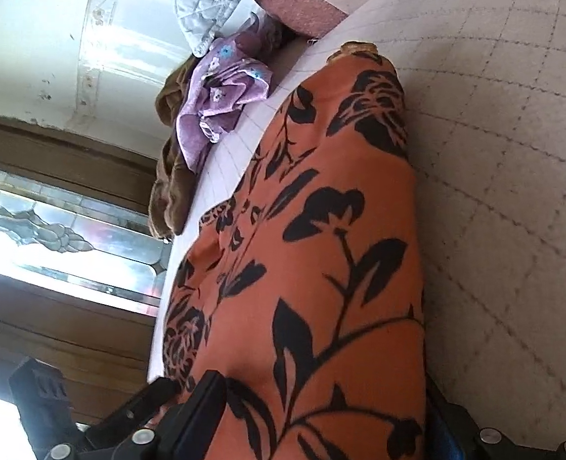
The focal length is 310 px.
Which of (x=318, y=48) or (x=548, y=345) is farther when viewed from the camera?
(x=318, y=48)

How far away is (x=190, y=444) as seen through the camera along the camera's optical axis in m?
0.068

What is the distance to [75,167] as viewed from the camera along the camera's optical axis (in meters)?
1.079

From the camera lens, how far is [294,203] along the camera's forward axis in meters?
0.113

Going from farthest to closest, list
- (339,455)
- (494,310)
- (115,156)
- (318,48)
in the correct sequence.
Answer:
(115,156) > (318,48) > (494,310) > (339,455)

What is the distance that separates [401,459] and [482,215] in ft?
0.293

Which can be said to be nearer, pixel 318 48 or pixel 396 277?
pixel 396 277

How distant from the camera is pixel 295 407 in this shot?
0.075m

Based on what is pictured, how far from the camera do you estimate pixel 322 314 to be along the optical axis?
8.4 cm

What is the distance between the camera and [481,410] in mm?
71

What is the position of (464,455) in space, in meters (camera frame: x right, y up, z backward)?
(0.044, -0.053, -0.051)

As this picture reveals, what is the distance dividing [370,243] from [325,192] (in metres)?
0.025

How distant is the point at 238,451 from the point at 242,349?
0.120 ft

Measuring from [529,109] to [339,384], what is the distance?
0.130 m

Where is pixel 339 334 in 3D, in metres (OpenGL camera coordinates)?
(0.015, -0.028, -0.079)

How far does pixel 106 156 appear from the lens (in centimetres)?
115.4

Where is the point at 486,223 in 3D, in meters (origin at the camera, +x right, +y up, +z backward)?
(0.074, 0.005, -0.097)

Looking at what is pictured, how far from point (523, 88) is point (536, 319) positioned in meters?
0.101

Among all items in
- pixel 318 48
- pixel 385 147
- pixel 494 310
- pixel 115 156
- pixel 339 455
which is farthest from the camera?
pixel 115 156

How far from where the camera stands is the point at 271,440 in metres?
0.076

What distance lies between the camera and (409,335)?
0.076 m

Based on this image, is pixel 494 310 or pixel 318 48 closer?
pixel 494 310
